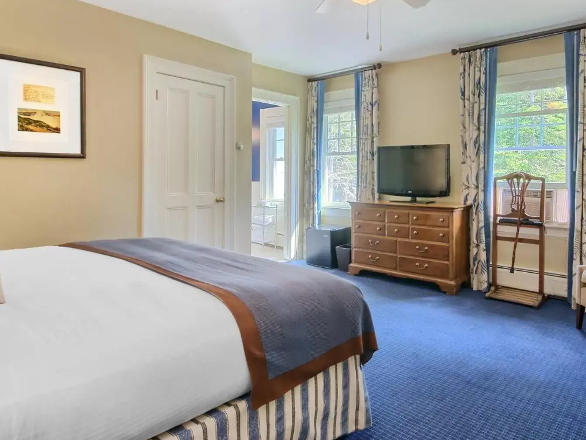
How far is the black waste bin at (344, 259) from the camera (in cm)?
502.0
